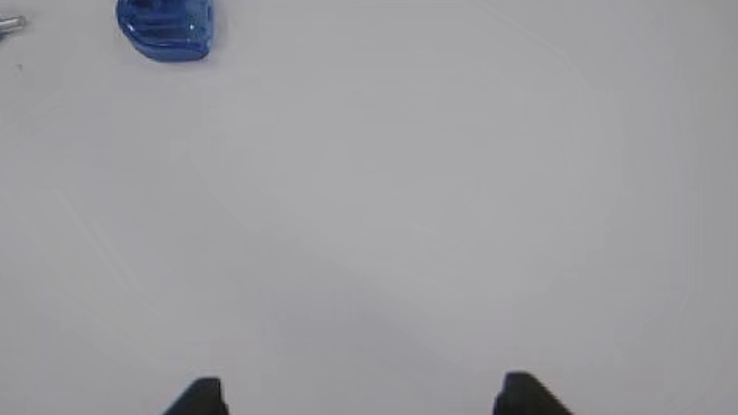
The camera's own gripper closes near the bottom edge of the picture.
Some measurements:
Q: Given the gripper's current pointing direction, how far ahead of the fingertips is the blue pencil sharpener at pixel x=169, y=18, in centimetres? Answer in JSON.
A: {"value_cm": 25.1}
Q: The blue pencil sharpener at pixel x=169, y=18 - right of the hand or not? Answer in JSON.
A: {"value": false}
